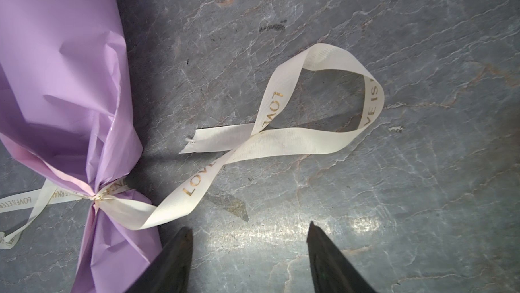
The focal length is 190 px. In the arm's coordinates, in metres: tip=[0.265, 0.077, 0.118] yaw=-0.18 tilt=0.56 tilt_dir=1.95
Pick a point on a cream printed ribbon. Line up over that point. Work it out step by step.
Cream printed ribbon: at (247, 142)
Where the gripper would land: (280, 180)
Gap right in the picture ≈ -0.035 m
Gap up in the picture ≈ 0.035 m
Picture right, in the arm's axes = (cos(yaw), sin(yaw)) = (cos(-0.18), sin(-0.18)) = (0.984, -0.179)
Picture up, in the arm's axes = (-sin(yaw), cos(yaw)) = (0.179, 0.984)
Move = gap right × picture right + gap up × picture up = -0.035 × (0.984, -0.179) + 0.035 × (0.179, 0.984) = (-0.028, 0.041) m
Goal = tip + move = (0.265, 0.077) + (-0.028, 0.041) = (0.237, 0.118) m
Length of the move = √((-0.028)² + 0.041²) = 0.050 m
Lined up before the move (within 0.02 m)? 0.050 ≥ 0.02, so no
